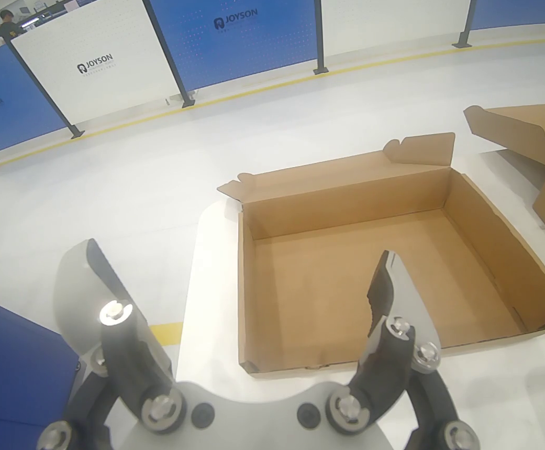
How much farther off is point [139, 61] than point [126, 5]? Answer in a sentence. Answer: Behind point [126, 5], at a greater camera distance, sits point [139, 61], by 0.37 m.
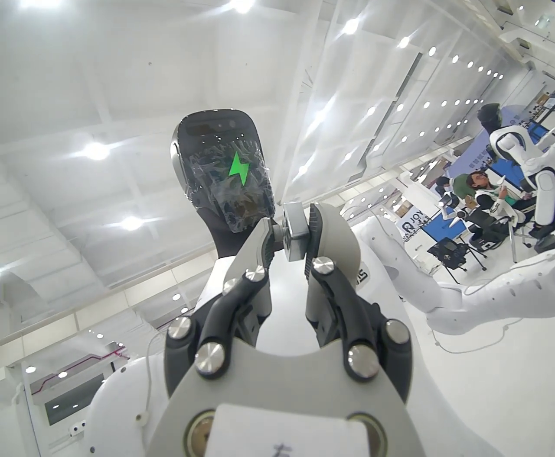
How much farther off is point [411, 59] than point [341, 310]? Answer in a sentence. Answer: Behind point [341, 310], at a greater camera distance, sits point [411, 59], by 4.18 m.
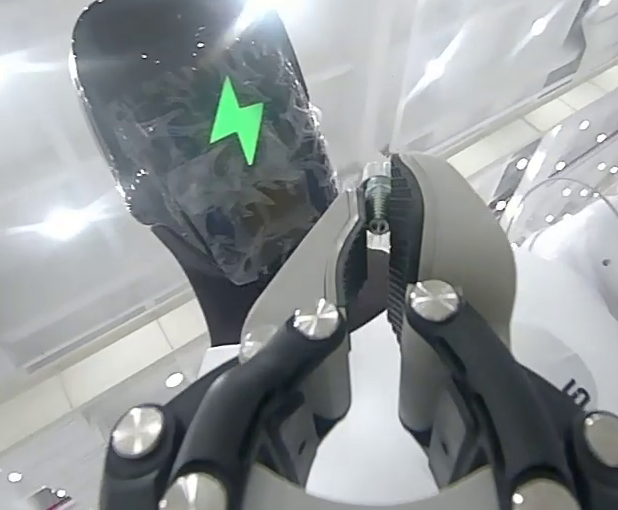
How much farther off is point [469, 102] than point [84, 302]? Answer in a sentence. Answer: Behind point [84, 302], at a greater camera distance, sits point [469, 102], by 0.70 m.
